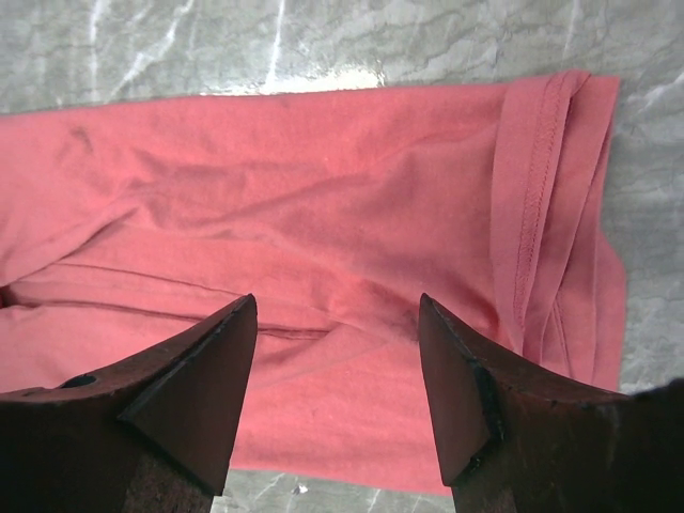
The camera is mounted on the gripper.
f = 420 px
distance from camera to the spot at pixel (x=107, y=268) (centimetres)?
Approx. 27.4 centimeters

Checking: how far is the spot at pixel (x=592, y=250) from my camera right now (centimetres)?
Approx. 18.1 centimeters

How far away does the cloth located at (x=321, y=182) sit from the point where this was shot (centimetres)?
Approx. 21.2 centimeters

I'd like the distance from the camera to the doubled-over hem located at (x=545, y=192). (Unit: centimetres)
Approx. 17.2 centimeters

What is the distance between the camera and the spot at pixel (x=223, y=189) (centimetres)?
Approx. 22.9 centimeters

